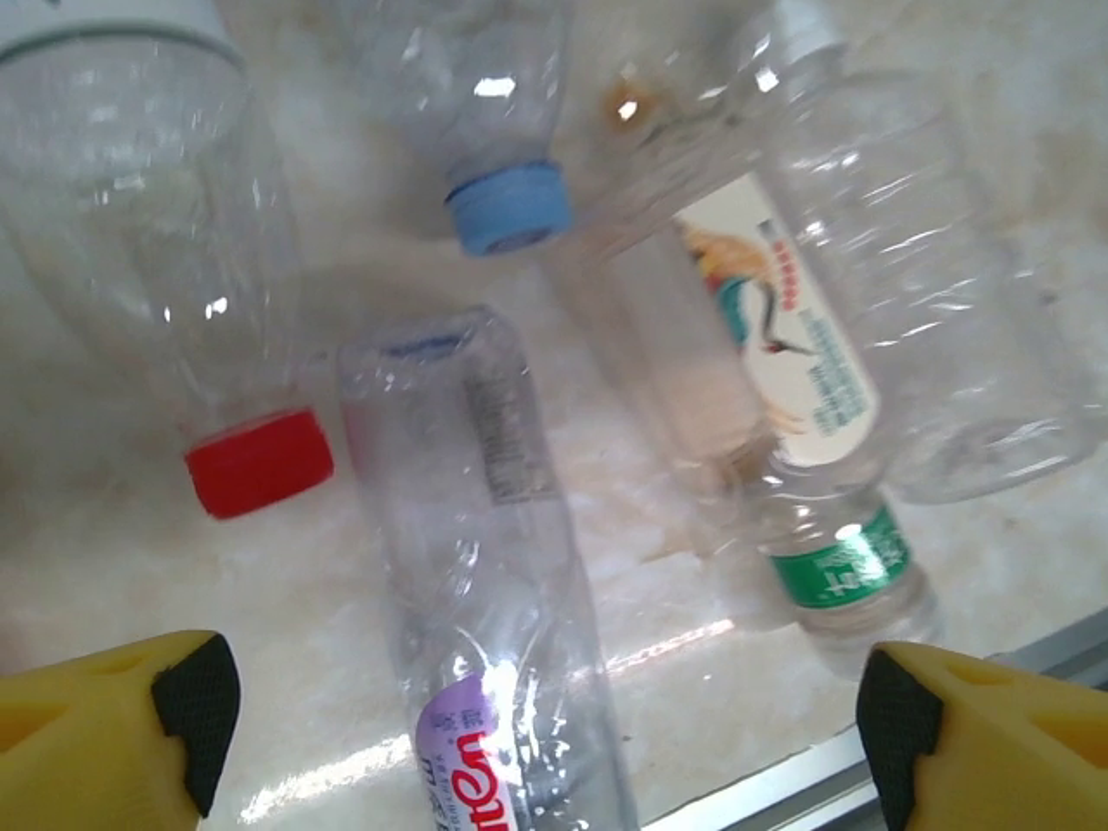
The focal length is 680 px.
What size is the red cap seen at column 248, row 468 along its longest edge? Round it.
3 centimeters
